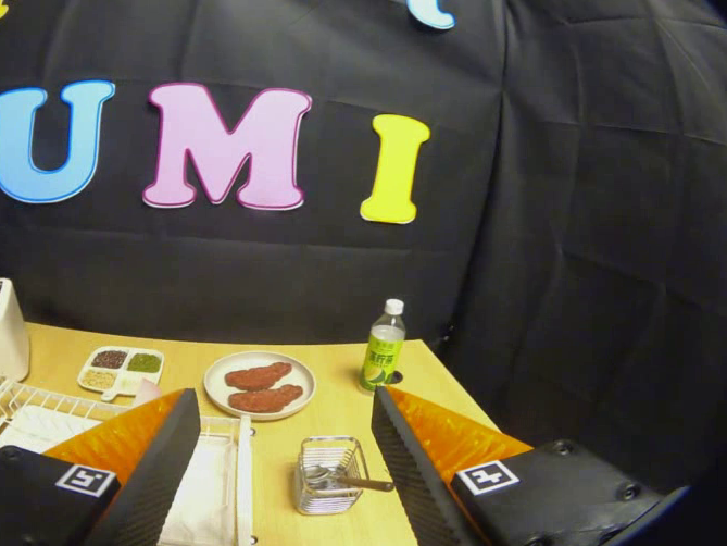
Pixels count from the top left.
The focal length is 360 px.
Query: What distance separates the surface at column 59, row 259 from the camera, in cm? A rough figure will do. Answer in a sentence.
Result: From where the picture was taken, the surface at column 59, row 259 is about 56 cm away.
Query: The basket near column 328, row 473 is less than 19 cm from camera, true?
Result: No.
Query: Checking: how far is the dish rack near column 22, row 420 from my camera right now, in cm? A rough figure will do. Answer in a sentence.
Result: The dish rack near column 22, row 420 sits 30 cm from the camera.
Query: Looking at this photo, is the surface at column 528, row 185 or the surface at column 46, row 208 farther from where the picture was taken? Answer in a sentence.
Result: For the surface at column 528, row 185 versus the surface at column 46, row 208, the deeper object is the surface at column 528, row 185.
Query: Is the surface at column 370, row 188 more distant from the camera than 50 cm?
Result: Yes.
